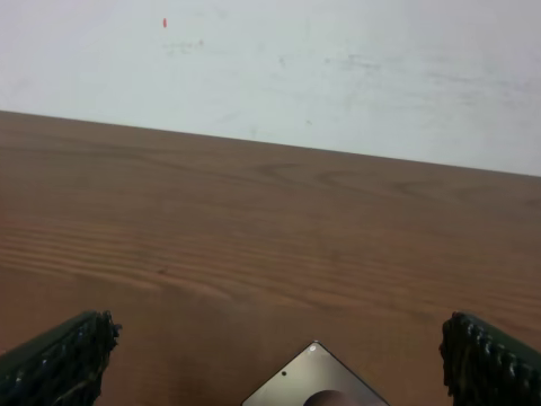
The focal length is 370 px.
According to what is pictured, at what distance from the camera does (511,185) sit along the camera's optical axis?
56.9 cm

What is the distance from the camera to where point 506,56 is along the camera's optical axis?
1.723 feet

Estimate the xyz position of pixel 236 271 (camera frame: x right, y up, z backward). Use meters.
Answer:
(-0.032, -0.065, -0.348)

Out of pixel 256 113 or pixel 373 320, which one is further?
pixel 256 113

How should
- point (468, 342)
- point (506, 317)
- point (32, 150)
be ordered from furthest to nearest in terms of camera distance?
1. point (32, 150)
2. point (506, 317)
3. point (468, 342)

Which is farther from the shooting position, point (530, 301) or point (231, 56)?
point (231, 56)

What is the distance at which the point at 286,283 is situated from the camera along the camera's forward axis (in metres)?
0.339

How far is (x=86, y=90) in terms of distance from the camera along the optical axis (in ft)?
1.931

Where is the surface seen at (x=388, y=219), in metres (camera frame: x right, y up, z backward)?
(0.145, -0.020, -0.449)

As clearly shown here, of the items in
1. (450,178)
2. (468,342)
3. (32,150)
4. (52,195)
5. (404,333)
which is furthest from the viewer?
(450,178)

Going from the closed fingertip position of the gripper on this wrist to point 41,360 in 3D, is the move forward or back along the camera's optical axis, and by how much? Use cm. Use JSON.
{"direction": "back", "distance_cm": 2.2}

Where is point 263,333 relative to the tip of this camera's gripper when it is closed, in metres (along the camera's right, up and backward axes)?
(-0.007, -0.069, -0.195)

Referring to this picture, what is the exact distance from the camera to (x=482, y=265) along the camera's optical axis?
1.279ft

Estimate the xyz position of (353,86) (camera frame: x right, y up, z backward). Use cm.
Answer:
(12.7, 17.9, -55.9)

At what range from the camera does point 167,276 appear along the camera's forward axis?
33.3 centimetres

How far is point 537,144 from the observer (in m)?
0.591

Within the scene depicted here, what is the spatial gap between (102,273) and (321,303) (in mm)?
198

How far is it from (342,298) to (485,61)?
1.435ft

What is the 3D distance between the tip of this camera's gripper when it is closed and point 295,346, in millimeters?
204

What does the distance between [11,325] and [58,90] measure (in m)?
0.442

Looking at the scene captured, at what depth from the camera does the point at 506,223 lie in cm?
46.9

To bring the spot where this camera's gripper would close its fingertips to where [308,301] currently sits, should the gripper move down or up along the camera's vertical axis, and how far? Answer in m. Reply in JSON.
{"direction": "down", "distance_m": 0.054}

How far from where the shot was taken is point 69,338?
0.271ft

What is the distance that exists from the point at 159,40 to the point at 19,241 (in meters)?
0.344

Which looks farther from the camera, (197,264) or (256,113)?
(256,113)

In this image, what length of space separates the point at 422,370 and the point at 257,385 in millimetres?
126

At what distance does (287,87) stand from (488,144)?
13.61 inches
